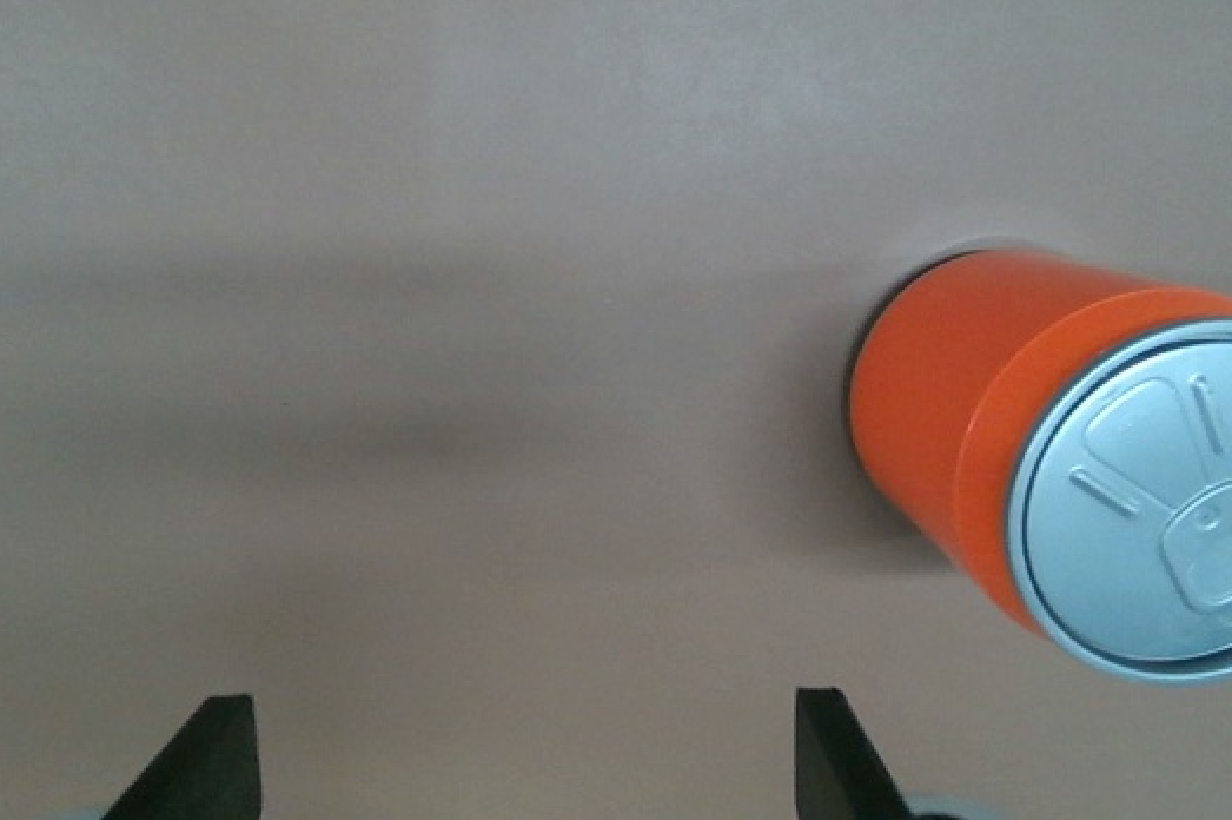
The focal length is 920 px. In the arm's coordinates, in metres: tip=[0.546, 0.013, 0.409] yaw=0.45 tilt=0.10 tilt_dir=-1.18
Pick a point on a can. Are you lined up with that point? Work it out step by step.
Can: at (1108, 439)
Spot straight below the gripper: (567, 322)
Offset right in the picture ≈ 0.229 m
Offset up in the picture ≈ -0.017 m
Picture right, in the arm's axes = (cos(yaw), sin(yaw)) = (cos(0.45), sin(0.45)) = (0.900, 0.435)
Picture up, in the arm's axes = (-sin(yaw), cos(yaw)) = (-0.435, 0.900)
Move = offset right · picture right + offset up · picture up = 0.229 · (0.900, 0.435) + (-0.017) · (-0.435, 0.900) = (0.213, 0.084) m
Goal = tip + move = (0.546, 0.013) + (0.213, 0.084) = (0.759, 0.097) m
Length of the move = √(0.213² + 0.084²) = 0.229 m
Lined up (within 0.02 m)? 0.229 ≥ 0.02, so no
